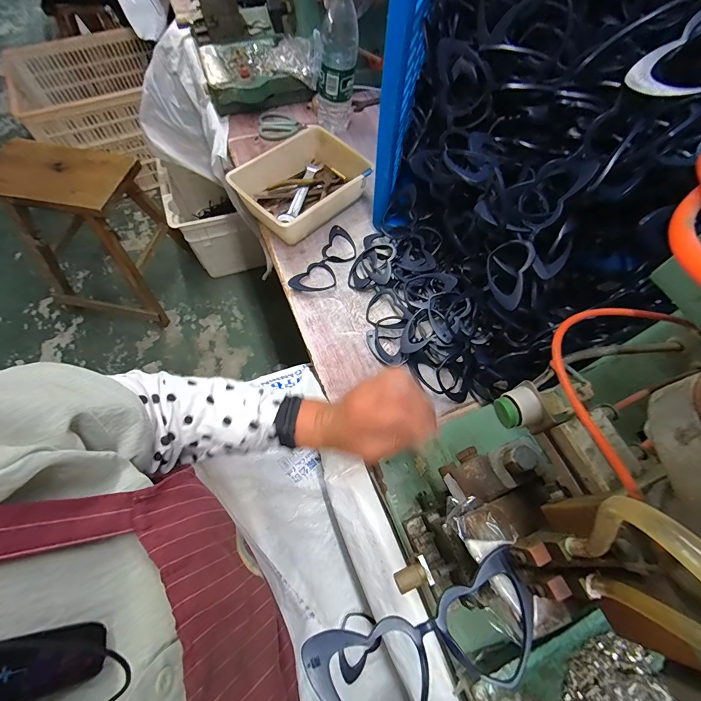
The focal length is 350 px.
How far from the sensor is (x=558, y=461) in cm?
20.3

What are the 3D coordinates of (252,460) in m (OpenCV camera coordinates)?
(-0.137, 0.153, 0.491)

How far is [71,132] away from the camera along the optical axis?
1.382 m

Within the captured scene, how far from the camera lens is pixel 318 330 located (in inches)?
20.56

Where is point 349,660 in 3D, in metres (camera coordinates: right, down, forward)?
(-0.001, 0.415, 0.471)

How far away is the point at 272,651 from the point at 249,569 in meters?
0.061

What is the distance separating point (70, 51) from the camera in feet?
4.783

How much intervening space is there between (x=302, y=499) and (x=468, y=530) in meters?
0.299

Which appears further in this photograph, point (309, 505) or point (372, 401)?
point (309, 505)

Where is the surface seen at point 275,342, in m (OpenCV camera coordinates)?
(-0.279, -0.032, 1.310)

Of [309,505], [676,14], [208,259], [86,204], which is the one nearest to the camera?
[676,14]

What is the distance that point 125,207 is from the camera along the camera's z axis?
5.151 feet

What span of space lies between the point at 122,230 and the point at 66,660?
1.785 m

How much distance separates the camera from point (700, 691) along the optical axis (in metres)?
0.150

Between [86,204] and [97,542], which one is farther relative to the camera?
[86,204]

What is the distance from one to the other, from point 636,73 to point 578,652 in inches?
19.30

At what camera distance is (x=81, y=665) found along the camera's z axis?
0.550 feet

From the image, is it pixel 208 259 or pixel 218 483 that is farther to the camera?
pixel 208 259

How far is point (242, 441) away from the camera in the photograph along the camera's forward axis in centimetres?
34.0

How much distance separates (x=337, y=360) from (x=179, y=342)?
102.6 centimetres

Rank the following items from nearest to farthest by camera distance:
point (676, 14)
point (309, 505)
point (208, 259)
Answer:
point (676, 14) < point (309, 505) < point (208, 259)

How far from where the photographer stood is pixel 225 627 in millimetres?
244

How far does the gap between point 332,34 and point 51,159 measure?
91.8 cm
